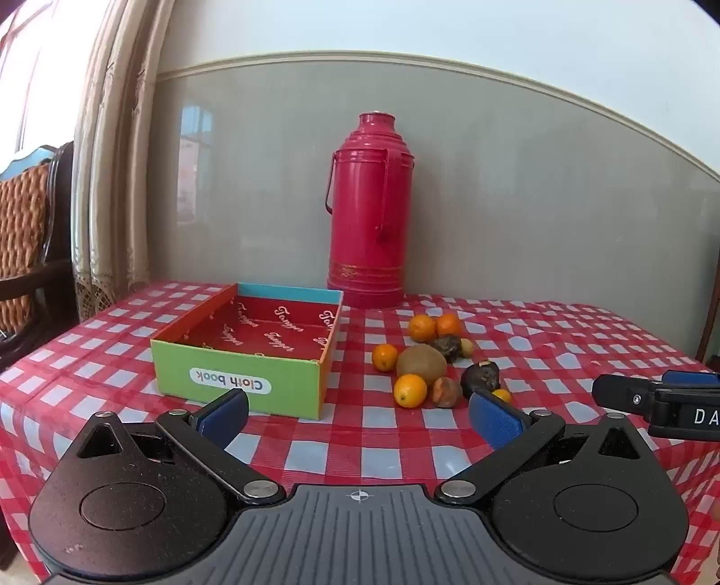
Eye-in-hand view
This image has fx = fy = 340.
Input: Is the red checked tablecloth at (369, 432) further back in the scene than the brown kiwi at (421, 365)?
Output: nope
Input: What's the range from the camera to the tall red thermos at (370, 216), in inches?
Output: 20.0 in
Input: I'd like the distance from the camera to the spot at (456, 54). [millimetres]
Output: 547 mm
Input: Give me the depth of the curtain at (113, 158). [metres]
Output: 0.505 m
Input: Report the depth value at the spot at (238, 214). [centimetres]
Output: 64.9 cm
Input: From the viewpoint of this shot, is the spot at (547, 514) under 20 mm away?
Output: nope
